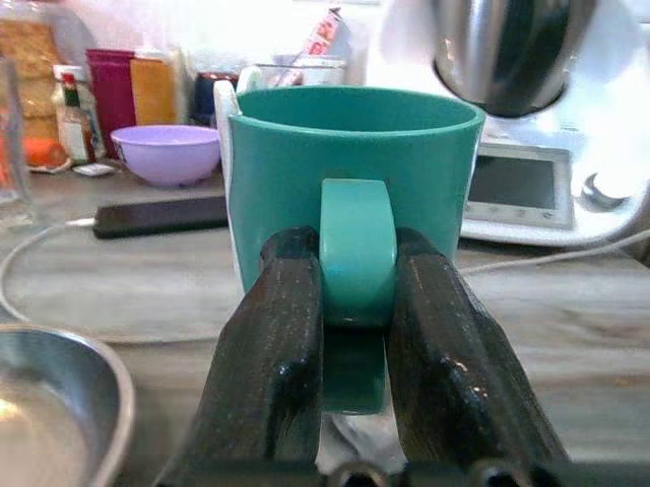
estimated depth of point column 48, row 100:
60.4 centimetres
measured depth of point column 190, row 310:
28.0 centimetres
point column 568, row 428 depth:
20.4 centimetres
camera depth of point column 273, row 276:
7.3 centimetres
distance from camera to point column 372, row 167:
9.3 centimetres
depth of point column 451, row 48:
45.8 centimetres
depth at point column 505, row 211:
39.2 centimetres
